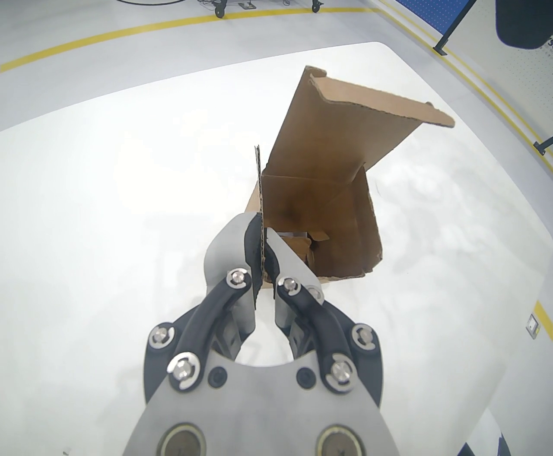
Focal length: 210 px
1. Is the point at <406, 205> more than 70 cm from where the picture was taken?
No.
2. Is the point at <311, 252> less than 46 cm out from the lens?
Yes.
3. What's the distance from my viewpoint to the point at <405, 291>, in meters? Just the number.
0.247
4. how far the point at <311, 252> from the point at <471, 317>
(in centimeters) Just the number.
25.0
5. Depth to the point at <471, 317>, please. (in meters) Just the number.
0.255
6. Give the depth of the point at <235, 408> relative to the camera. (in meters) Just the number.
0.051
